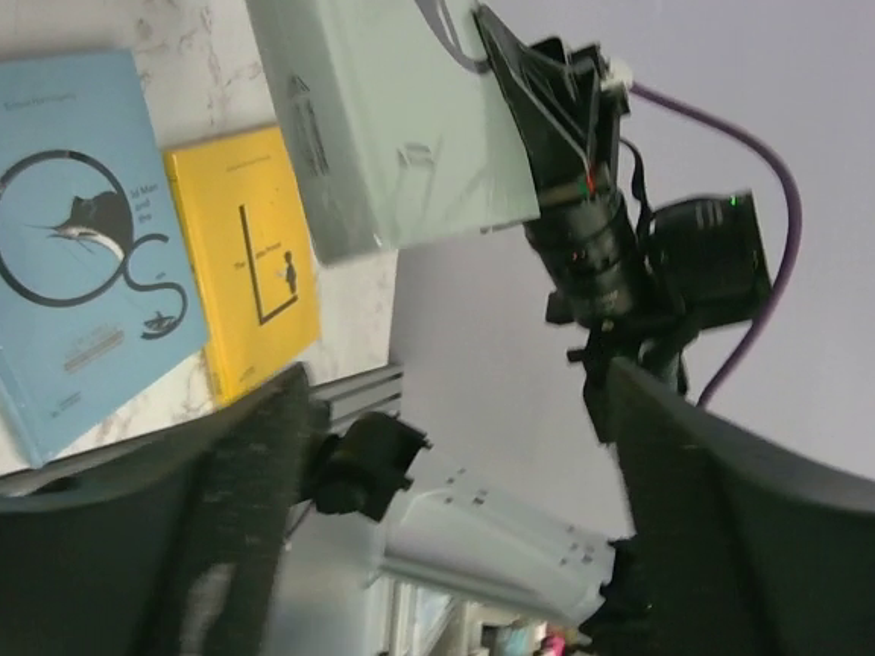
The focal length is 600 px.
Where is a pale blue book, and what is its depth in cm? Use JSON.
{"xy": [85, 312], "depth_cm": 36.1}
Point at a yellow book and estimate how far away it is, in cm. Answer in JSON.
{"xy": [234, 184], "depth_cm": 47.1}
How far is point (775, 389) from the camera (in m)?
0.73
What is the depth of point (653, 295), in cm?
35.1
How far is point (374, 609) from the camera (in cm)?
86.4
